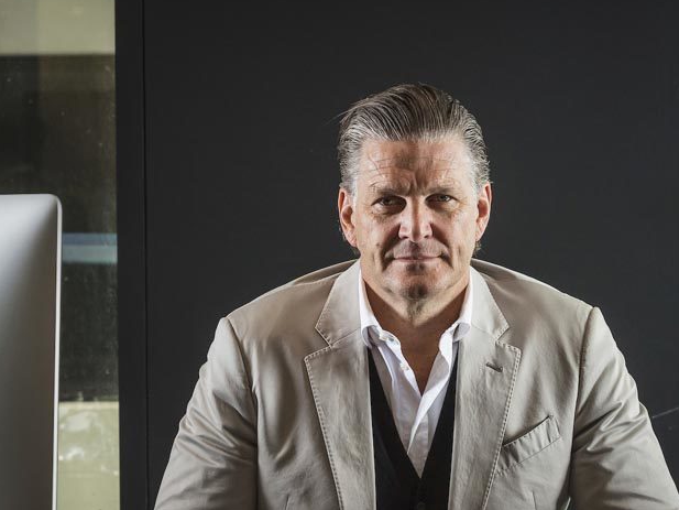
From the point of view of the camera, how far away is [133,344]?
3709 millimetres

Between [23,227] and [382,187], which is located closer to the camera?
[23,227]

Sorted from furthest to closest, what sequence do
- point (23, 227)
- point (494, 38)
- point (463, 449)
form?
point (494, 38) > point (463, 449) > point (23, 227)

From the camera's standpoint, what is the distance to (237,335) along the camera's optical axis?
11.0 feet

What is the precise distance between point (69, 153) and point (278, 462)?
121 centimetres

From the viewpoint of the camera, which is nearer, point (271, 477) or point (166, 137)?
point (271, 477)

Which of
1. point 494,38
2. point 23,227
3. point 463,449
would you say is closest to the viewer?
point 23,227

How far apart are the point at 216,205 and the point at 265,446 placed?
0.78m

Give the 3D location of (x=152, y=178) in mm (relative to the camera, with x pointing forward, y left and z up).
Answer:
(3686, 473, 192)

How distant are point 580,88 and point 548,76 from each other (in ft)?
0.28

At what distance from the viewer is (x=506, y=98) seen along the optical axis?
12.0 ft

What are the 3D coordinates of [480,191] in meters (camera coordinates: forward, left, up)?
(3.50, -0.34, 0.15)

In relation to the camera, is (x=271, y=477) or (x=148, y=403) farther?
(x=148, y=403)

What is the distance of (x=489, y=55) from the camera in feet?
12.0

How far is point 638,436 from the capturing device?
3140 millimetres

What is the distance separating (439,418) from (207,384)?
0.53 metres

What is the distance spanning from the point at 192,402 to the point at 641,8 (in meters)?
1.50

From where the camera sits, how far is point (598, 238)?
11.9 feet

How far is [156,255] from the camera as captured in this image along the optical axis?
3682mm

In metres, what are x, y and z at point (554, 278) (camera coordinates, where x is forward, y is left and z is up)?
(3.61, -0.53, -0.06)

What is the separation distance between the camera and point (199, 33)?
3.69m

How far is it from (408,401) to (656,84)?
110 centimetres

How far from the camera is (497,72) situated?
366cm
